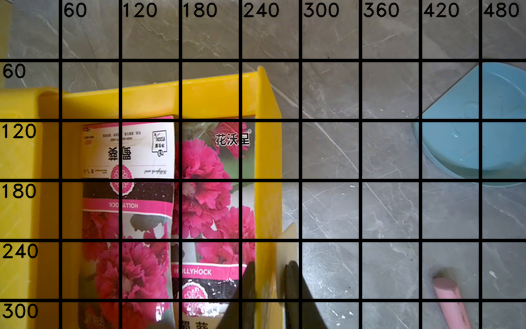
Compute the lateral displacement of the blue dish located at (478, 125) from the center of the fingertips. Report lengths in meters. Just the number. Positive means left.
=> -0.287
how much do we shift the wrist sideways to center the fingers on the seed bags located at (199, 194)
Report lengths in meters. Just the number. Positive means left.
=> 0.058
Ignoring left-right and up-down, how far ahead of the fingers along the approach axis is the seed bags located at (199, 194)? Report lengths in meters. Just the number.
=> 0.067
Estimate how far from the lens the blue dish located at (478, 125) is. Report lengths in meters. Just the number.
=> 0.252
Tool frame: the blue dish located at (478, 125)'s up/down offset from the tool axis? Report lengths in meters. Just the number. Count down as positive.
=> -0.021
